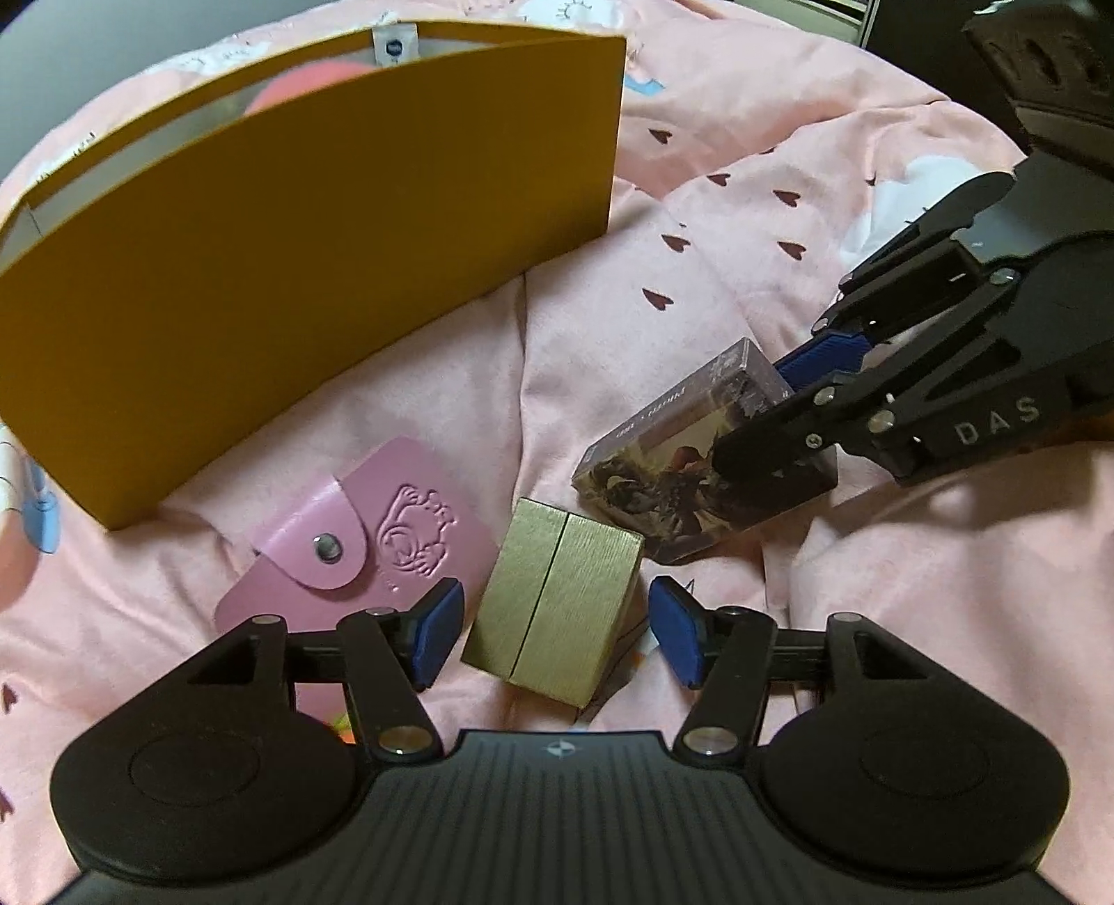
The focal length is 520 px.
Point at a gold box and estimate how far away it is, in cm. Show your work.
Position in the image: (562, 579)
Endpoints: (524, 687), (585, 517)
Size in pixels = √((585 - 524)² + (687 - 517)²) = 181 px
Physical size ≈ 5.7 cm
Distance from the camera = focal length × physical size / size in pixels = 520 × 5.7 / 181 = 16.4 cm
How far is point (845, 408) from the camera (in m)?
0.118
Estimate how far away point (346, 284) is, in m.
0.176
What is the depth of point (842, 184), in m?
0.231
